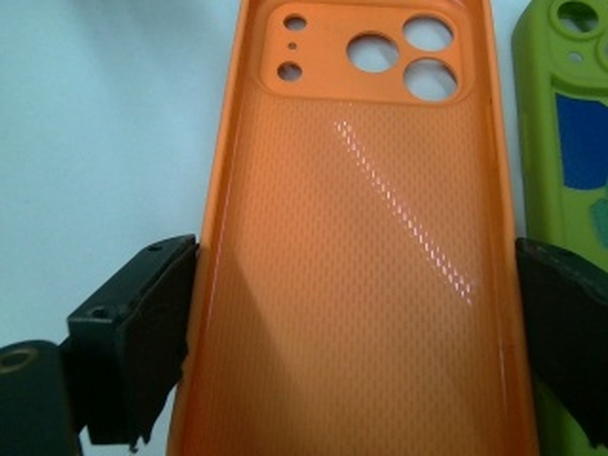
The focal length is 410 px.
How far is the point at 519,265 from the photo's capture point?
83 millimetres

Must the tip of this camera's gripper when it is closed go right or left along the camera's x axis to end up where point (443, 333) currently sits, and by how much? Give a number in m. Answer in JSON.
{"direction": "right", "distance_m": 0.018}

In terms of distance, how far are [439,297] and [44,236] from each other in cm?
11.1

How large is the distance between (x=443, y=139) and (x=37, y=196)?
0.119 m

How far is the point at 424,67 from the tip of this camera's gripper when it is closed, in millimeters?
59

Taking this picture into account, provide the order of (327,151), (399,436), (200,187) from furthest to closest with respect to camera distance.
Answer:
(200,187) → (327,151) → (399,436)

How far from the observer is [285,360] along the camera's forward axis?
85 mm

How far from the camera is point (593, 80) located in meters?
0.117

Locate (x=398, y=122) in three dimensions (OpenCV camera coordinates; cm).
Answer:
(2.4, -2.7, 10.5)

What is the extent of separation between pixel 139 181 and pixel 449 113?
0.091 metres

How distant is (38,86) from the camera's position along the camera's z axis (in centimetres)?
13.8

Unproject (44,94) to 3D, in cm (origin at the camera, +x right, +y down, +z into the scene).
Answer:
(-8.5, -4.4, 13.7)

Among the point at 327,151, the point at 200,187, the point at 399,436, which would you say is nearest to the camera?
the point at 399,436

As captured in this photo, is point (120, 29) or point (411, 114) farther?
point (120, 29)

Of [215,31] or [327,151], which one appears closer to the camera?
[327,151]

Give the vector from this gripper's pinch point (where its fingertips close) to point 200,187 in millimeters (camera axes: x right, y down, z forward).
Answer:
(-42, -19, 13)

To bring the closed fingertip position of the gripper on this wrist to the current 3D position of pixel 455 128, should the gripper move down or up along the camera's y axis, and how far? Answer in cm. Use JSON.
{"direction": "up", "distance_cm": 3.2}

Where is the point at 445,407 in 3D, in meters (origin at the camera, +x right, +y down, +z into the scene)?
(0.028, 0.035, 0.080)

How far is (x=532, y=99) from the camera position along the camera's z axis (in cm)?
11.8

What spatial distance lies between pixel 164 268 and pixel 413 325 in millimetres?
51

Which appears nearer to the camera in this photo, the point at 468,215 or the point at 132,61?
the point at 468,215

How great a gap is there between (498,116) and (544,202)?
2.8 cm

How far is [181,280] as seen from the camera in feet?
0.257

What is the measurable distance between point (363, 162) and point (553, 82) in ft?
0.219

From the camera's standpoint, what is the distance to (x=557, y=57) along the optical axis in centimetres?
12.0

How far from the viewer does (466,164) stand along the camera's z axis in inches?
3.90

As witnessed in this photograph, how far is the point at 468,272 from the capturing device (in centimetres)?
9.0
